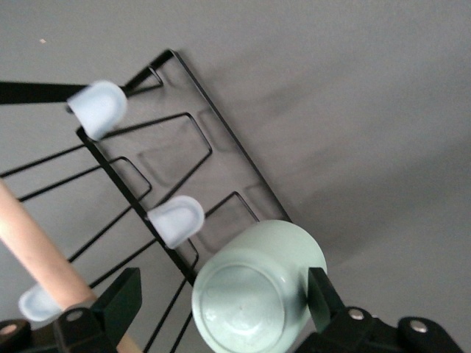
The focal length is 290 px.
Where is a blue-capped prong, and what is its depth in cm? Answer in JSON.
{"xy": [177, 219], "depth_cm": 13.6}
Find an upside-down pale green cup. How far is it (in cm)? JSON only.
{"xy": [258, 294], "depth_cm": 14.4}
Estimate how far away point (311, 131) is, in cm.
26.4
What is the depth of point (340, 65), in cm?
24.6
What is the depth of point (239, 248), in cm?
15.5
